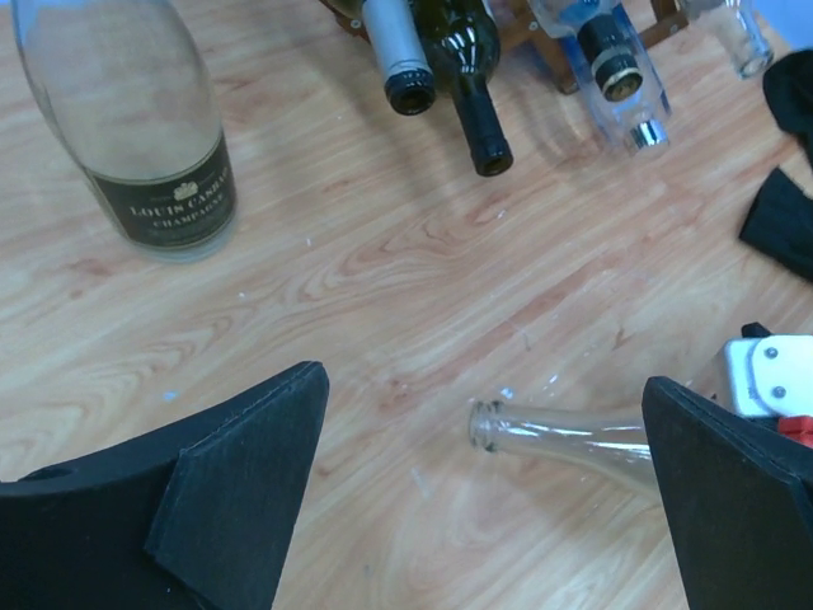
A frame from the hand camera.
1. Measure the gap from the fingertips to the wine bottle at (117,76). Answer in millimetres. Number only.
233
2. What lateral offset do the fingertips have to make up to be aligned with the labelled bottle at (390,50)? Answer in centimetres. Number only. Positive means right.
-5.7
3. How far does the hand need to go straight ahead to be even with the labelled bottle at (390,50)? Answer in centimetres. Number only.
22.7
